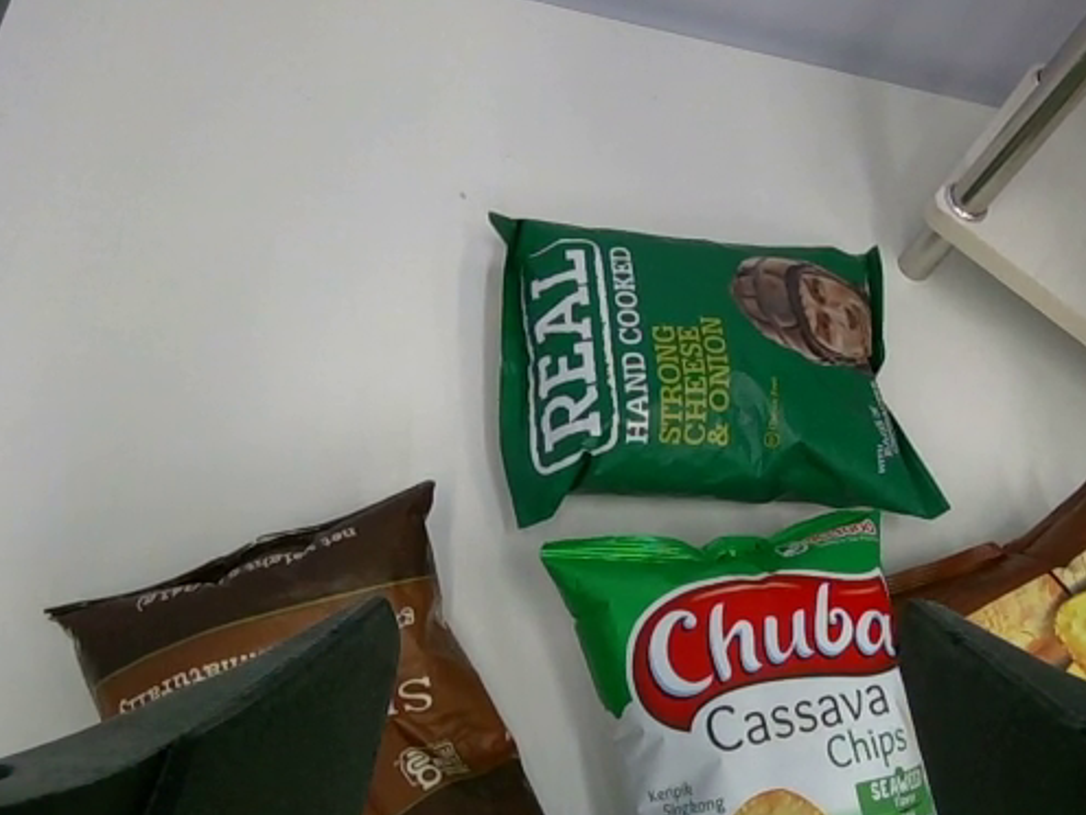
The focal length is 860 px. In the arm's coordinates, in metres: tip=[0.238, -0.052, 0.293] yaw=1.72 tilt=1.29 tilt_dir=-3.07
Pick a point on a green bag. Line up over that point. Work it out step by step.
Green bag: pixel (673, 364)
Where the gripper would land: (510, 780)
Error right in the picture: about 0.063 m
Error up in the picture: about 0.201 m
Picture right, in the arm's axes = (cos(yaw), sin(yaw)) = (cos(1.72), sin(1.72)) = (-0.149, 0.989)
Picture up, in the arm's axes = (-sin(yaw), cos(yaw)) = (-0.989, -0.149)
Move = error right * picture right + error up * picture up = 0.063 * (-0.149, 0.989) + 0.201 * (-0.989, -0.149) = (-0.208, 0.032) m
New position = tip + move = (0.238, -0.052) + (-0.208, 0.032) = (0.030, -0.020) m
Length of the move = sqrt((-0.208)^2 + 0.032^2) = 0.210 m
Lined up already (within 0.02 m)? 0.210 >= 0.02, so no
